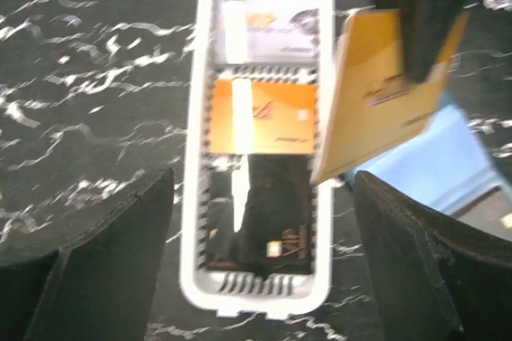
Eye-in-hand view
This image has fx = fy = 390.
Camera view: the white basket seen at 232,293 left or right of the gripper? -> left
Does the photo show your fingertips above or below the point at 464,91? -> below
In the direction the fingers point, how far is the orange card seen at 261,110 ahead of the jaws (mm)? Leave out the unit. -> 132
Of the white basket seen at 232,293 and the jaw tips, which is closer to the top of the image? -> the jaw tips
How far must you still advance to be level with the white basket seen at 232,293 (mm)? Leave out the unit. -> 10
